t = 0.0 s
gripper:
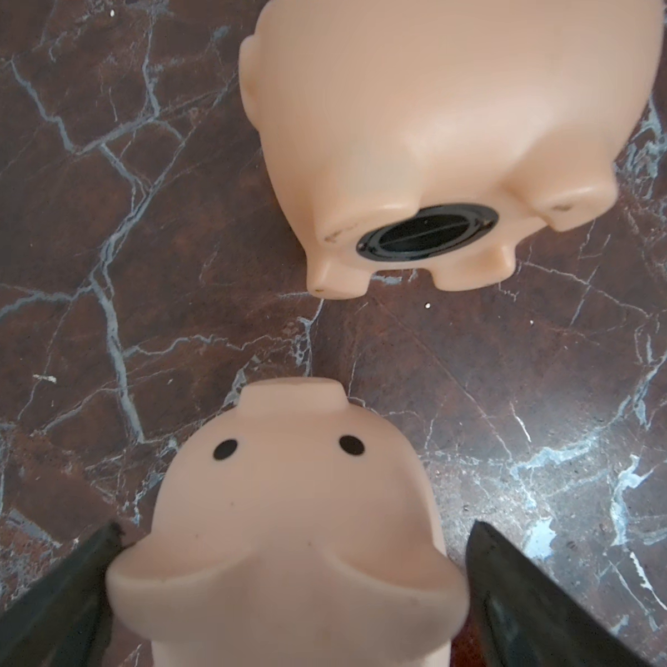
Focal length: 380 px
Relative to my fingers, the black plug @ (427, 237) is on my right.
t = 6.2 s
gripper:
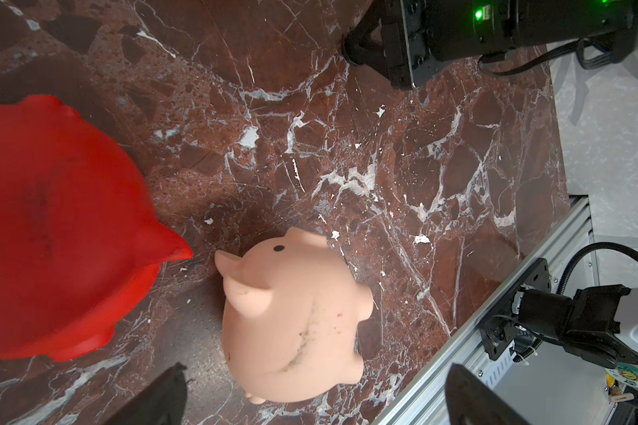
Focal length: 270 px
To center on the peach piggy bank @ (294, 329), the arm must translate left.
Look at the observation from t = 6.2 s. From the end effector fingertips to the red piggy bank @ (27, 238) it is 12.6 centimeters.
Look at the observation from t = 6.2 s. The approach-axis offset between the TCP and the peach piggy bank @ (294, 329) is 5.9 centimeters.
